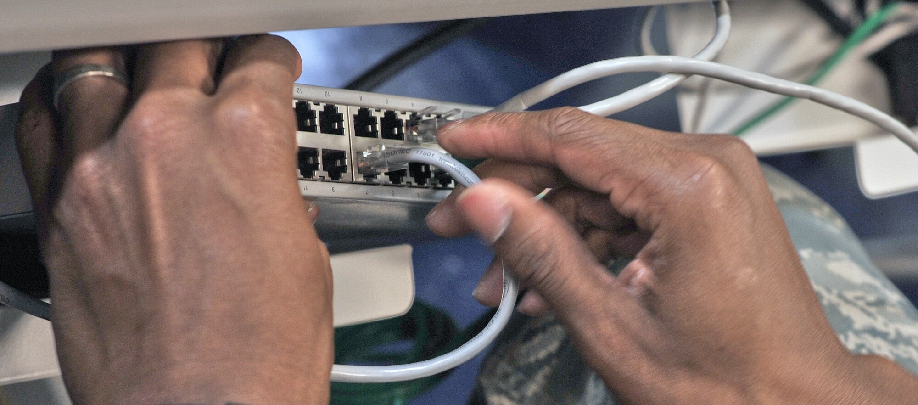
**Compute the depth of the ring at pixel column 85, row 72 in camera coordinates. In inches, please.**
9.0 in

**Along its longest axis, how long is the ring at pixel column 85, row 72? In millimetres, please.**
19 mm

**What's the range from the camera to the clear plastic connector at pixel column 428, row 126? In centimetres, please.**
29.3 cm

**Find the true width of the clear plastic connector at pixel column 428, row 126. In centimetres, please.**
1.2 cm

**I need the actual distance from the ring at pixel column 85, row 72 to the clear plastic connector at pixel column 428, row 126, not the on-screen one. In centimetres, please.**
11.6 cm

